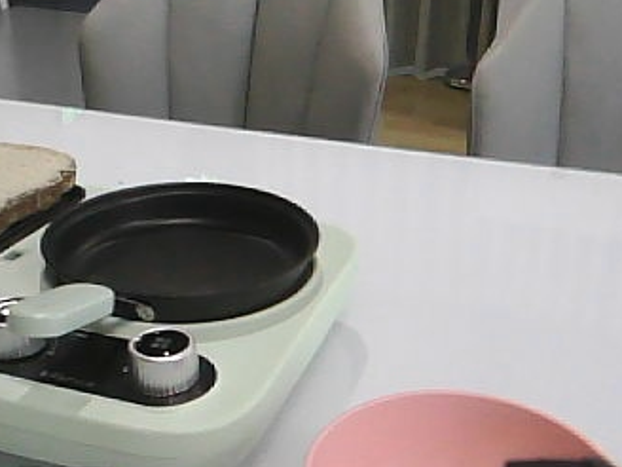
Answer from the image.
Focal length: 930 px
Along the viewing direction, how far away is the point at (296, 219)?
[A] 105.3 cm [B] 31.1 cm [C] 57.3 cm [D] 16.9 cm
C
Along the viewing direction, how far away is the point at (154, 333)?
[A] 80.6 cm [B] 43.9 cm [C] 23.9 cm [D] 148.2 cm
B
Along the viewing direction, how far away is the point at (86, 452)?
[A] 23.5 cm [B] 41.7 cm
B
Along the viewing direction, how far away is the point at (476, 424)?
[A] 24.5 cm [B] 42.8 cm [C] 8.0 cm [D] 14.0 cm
B
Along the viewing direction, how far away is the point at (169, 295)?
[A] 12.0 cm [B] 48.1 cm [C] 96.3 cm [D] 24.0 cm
B
